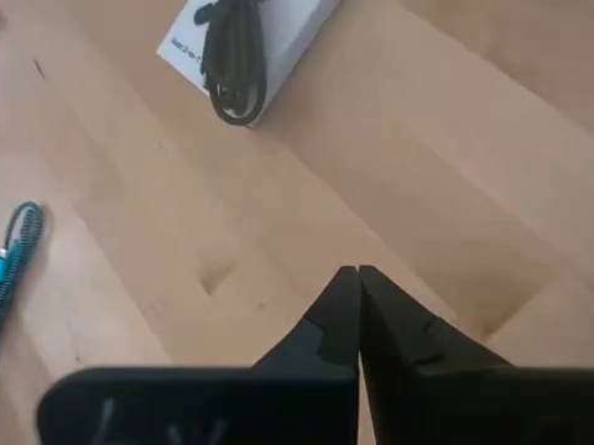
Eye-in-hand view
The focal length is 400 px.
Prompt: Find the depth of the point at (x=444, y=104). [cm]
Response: About 18.5 cm.

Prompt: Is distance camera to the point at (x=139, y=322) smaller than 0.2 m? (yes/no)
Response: No.

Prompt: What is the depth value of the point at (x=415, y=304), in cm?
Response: About 7.8 cm.

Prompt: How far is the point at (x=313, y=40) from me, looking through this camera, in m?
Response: About 0.222 m.

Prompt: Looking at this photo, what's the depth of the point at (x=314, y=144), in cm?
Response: About 21.5 cm.

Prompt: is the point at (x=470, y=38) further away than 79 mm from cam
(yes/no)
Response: Yes.

